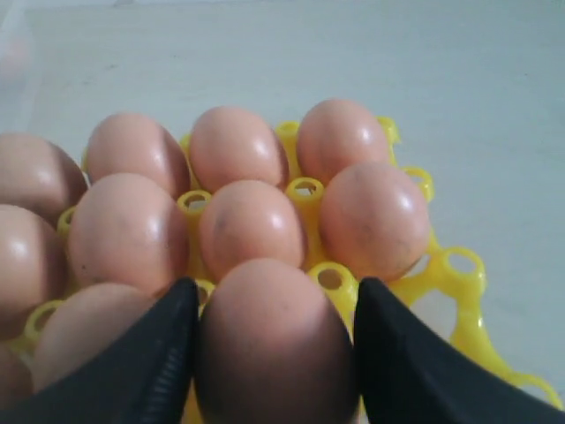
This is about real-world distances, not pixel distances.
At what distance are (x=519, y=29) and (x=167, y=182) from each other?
0.36m

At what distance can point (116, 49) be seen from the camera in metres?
0.39

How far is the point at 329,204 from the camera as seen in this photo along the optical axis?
0.17 metres

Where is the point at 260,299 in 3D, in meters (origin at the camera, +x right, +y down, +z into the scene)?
(-0.005, 0.025, 0.103)

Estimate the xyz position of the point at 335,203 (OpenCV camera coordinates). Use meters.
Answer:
(0.020, 0.004, 0.163)

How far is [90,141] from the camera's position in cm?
19.0

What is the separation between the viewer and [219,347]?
0.327 feet

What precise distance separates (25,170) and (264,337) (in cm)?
13.1

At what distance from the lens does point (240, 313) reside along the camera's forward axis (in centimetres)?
10.2

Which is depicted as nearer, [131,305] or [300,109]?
[131,305]

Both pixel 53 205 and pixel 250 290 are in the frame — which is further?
pixel 53 205

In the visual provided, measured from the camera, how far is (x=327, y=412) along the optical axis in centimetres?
9.5

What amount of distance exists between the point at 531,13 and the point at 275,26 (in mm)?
239

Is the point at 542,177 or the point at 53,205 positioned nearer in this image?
the point at 53,205

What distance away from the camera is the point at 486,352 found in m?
0.15

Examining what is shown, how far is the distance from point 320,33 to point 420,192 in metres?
0.28

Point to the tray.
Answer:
(459, 266)

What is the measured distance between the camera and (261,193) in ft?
0.50

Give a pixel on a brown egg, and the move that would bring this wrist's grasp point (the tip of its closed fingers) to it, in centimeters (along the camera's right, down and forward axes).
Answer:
(274, 345), offset (-0.1, 0.2, -2.4)
